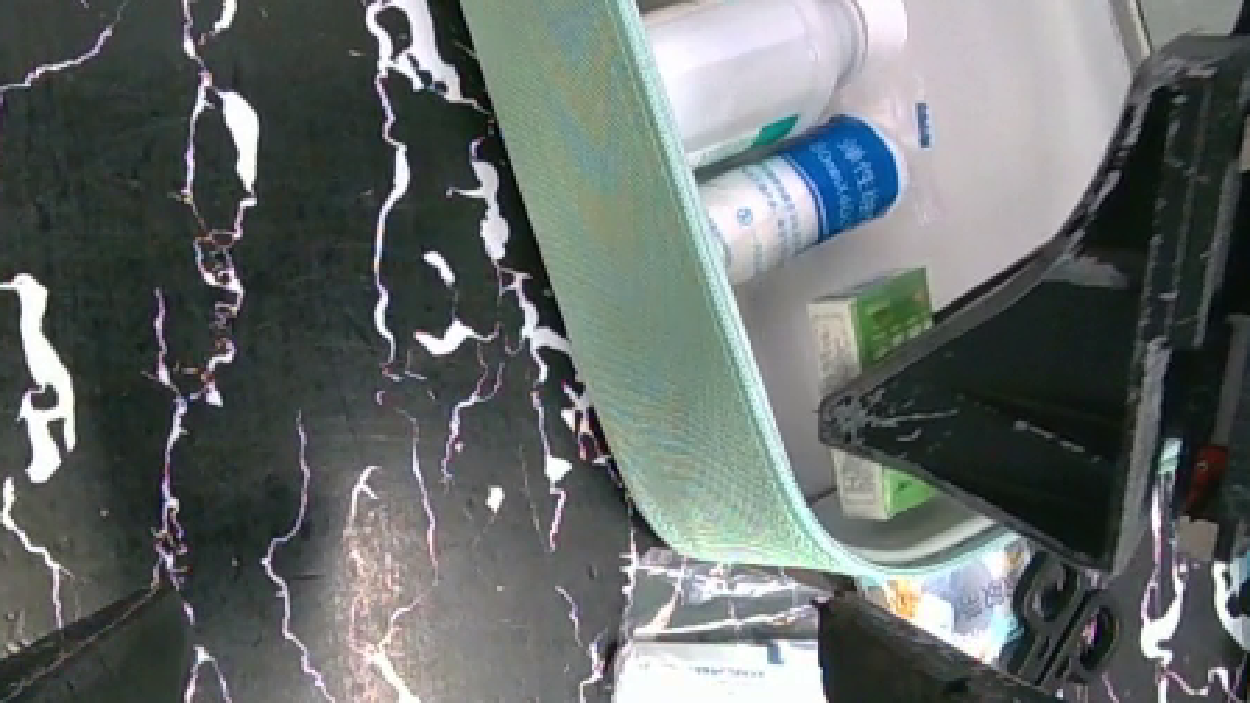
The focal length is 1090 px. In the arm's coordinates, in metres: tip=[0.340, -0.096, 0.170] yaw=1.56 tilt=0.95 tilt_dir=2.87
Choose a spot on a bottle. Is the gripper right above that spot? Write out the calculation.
Bottle: pixel (757, 57)
Going straight down, the gripper lands at: (306, 560)
Gap right in the picture ≈ 0.108 m
Gap up in the picture ≈ 0.136 m
Picture right, in the arm's axes = (cos(yaw), sin(yaw)) = (cos(1.56), sin(1.56)) = (0.011, 1.000)
Picture up, in the arm's axes = (-sin(yaw), cos(yaw)) = (-1.000, 0.011)
Move = gap right × picture right + gap up × picture up = 0.108 × (0.011, 1.000) + 0.136 × (-1.000, 0.011) = (-0.135, 0.109) m
Goal = tip + move = (0.340, -0.096) + (-0.135, 0.109) = (0.205, 0.013) m
Length of the move = √((-0.135)² + 0.109²) = 0.174 m
Lined up (within 0.02 m)? 0.174 ≥ 0.02, so no
